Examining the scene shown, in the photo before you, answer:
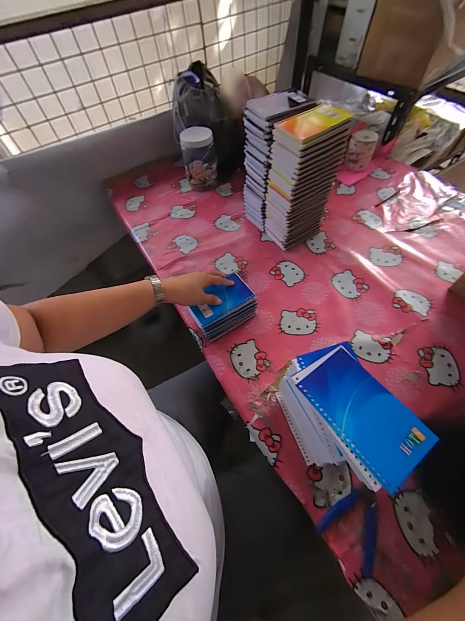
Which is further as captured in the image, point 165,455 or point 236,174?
point 236,174

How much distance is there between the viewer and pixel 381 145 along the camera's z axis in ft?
2.99

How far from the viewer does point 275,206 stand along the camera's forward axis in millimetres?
628

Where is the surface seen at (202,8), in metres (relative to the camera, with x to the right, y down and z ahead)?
(-0.091, -0.914, 0.780)

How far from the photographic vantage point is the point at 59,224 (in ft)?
2.98

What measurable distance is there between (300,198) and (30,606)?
0.65m

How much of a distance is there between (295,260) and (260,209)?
0.17 metres

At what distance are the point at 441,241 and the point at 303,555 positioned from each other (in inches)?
31.12

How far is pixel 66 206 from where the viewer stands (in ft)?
2.92

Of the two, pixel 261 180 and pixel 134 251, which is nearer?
pixel 261 180

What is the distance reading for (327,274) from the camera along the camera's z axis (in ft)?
2.15

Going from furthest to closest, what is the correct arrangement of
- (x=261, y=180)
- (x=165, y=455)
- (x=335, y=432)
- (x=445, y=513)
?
(x=261, y=180), (x=445, y=513), (x=335, y=432), (x=165, y=455)

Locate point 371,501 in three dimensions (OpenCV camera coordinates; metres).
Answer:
(0.219, 0.302, 0.406)

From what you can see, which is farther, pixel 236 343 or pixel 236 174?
pixel 236 174

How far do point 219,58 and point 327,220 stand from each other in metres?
0.71

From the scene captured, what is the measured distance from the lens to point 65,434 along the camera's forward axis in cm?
19.5

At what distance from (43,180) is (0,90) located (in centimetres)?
22.4

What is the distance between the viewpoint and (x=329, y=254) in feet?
2.26

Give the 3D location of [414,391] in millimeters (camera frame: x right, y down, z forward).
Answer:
(348, 155, 492)

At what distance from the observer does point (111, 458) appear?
205 millimetres

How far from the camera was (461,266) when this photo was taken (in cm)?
63.2

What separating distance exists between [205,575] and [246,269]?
57.5 cm

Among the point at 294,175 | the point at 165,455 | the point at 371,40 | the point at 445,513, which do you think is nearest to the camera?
the point at 165,455
